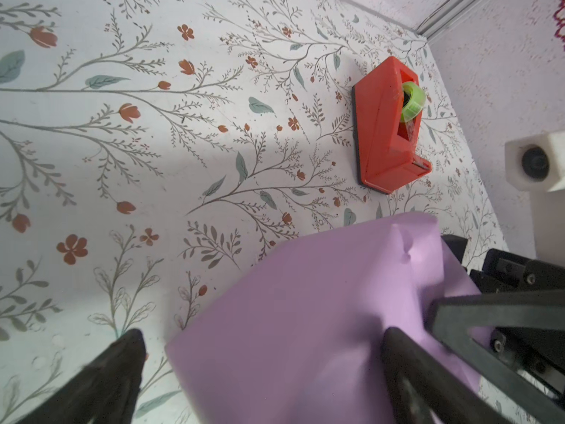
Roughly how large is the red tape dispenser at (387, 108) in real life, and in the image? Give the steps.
Physical span ≈ 15.8 cm
Endpoints: (383, 62), (396, 189)
Span in the image = √((396 - 383)² + (189 - 62)²) = 128 px
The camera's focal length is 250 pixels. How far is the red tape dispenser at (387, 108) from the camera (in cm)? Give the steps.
Depth = focal length × physical span / span in the image = 250 × 15.8 / 128 = 30.9 cm
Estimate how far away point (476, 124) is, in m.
0.59
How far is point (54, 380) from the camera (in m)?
0.14
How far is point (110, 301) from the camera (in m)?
0.17
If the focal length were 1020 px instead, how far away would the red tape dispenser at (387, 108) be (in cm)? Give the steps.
Depth = focal length × physical span / span in the image = 1020 × 15.8 / 128 = 125.9 cm
